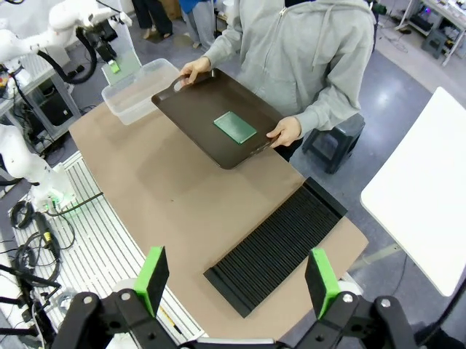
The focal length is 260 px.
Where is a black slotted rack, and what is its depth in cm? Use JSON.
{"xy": [281, 244], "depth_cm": 79.0}
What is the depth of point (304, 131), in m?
0.770
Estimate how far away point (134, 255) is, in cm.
91.8
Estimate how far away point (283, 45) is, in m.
0.709
